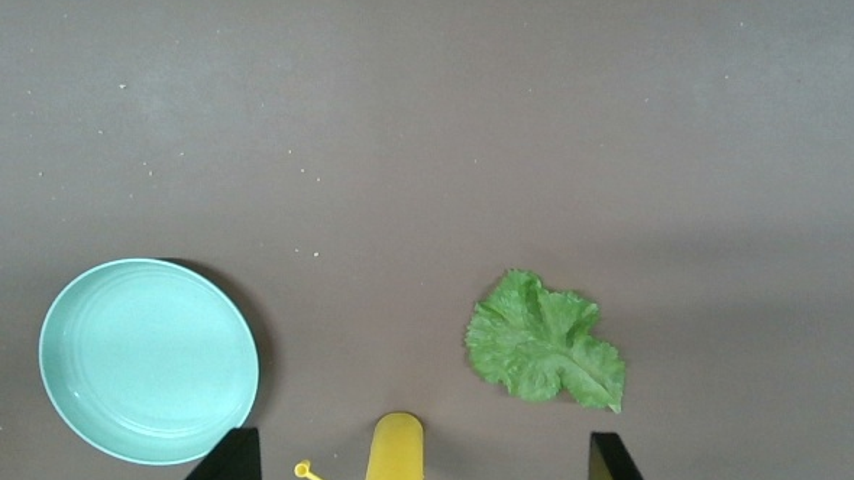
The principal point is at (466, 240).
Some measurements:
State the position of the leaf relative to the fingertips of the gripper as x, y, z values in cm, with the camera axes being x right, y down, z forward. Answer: (7.1, 3.9, 35.9)
